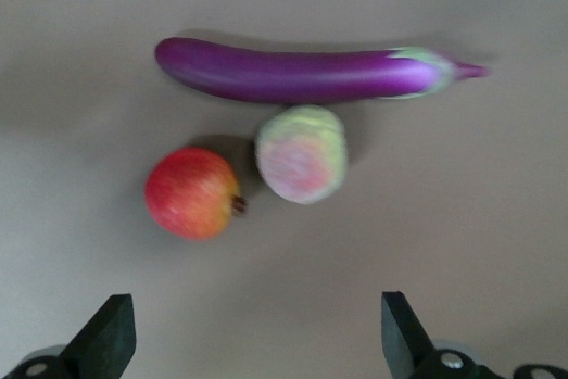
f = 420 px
### Which way would you flick the pomegranate, right or left from the camera's view, to widen its gap to the mottled fruit at 302,154?
Left

### If you convert top-origin pixel y to y-up coordinates using y' = height - y, which has the smaller y', the pomegranate or the eggplant?
The pomegranate

### From the viewpoint of someone looking back toward the camera, is the pomegranate right of the mottled fruit at 302,154?
Yes

